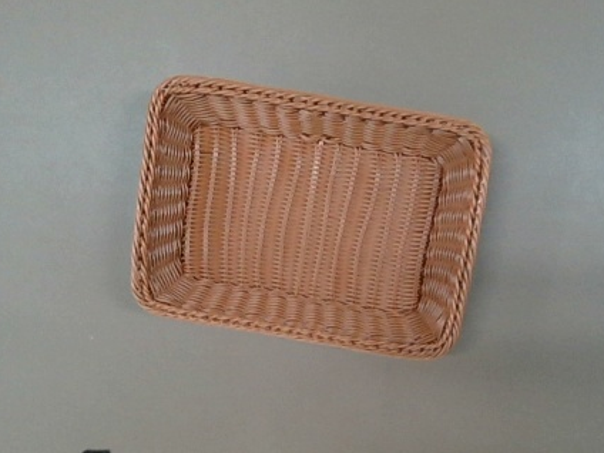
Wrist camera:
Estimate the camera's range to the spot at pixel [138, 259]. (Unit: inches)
22.6 inches.
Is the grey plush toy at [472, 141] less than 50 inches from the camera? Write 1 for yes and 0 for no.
I don't see any grey plush toy in this image.
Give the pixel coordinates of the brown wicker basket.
[157, 215]
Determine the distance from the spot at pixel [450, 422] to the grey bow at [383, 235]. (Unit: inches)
I can't find the grey bow in this picture.
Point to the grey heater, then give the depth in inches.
The camera can't see the grey heater from here.
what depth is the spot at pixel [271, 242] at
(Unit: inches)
24.6 inches.
